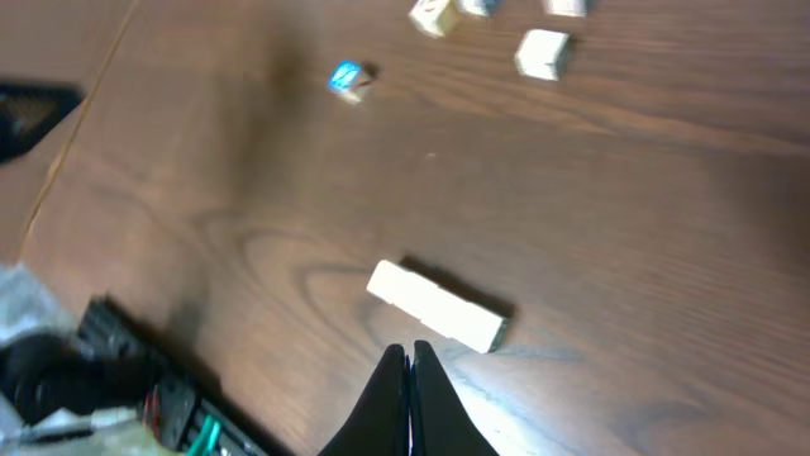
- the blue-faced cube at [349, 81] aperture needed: 1.6 in
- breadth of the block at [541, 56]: 1.7 in
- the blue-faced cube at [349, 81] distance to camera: 17.7 in
